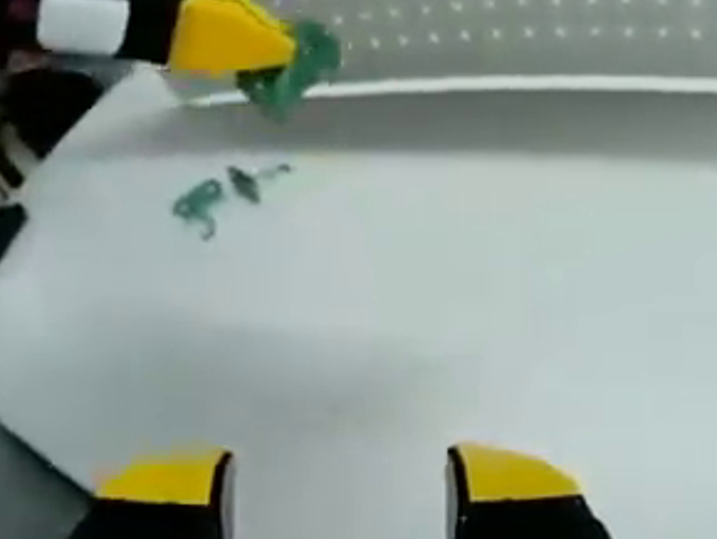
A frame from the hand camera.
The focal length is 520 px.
(1) Quick one: depth of the point at (312, 480) in inches? Use a full sentence.
Solution: The distance from the camera to the point at (312, 480) comes out to 9.5 in.
(2) Let me know the depth of the point at (651, 461). (Unit: inches) Use a full sentence.
Solution: The distance from the camera to the point at (651, 461) comes out to 7.6 in.
(3) What's the range from the camera to the point at (107, 315) in inches? Use a full sentence.
Solution: In camera coordinates, the point at (107, 315) has a depth of 14.4 in.
